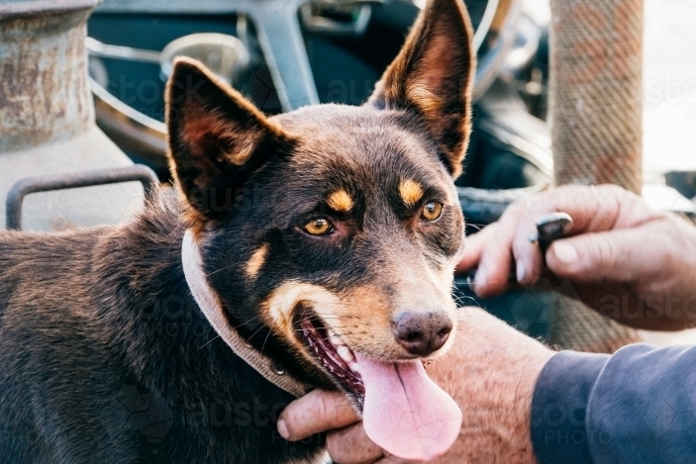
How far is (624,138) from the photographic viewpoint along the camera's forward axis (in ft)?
10.3

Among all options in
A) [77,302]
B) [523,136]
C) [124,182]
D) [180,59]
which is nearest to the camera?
[180,59]

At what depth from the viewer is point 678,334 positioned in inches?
126

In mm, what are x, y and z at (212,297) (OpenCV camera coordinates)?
(-257, 124, 1948)

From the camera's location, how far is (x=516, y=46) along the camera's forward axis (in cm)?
508

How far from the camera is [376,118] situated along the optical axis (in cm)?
209

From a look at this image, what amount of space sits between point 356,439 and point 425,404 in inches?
7.2

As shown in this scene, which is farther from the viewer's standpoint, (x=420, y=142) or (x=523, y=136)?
(x=523, y=136)

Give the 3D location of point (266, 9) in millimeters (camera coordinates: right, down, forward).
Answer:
(-282, -773, 3591)

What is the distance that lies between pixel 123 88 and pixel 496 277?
9.19ft

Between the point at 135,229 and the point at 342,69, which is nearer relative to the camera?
the point at 135,229

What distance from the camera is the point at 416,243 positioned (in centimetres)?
196

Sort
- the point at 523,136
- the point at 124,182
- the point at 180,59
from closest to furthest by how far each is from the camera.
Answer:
1. the point at 180,59
2. the point at 124,182
3. the point at 523,136

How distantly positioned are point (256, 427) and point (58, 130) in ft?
3.31

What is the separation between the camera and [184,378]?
1.96 m

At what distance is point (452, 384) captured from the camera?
80.0 inches

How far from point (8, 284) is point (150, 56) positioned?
241cm

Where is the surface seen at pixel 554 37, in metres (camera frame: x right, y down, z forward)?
(0.64, -0.60, 3.19)

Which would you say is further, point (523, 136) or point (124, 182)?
point (523, 136)

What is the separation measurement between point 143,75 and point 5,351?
118 inches

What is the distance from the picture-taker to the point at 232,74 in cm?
426

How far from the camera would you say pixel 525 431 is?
6.31ft

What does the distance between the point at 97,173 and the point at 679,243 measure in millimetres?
1397
